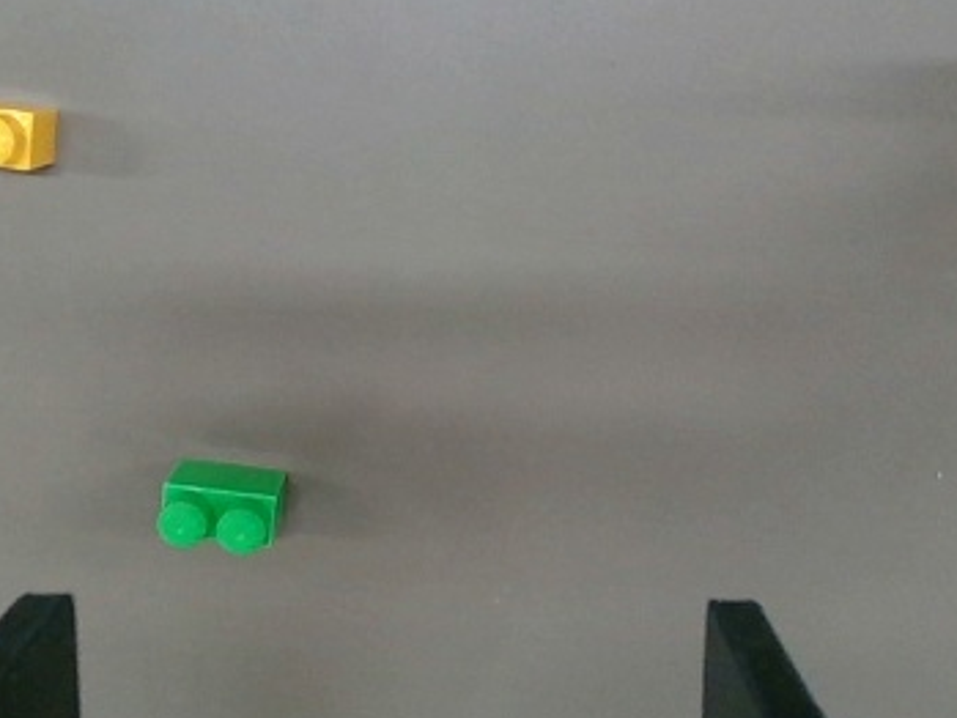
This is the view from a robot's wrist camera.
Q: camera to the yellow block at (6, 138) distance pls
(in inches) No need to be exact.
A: 21 in from the camera.
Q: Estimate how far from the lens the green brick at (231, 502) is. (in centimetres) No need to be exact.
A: Roughly 59 cm from the viewpoint.
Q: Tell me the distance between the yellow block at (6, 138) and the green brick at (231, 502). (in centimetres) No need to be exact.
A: It's about 23 cm.
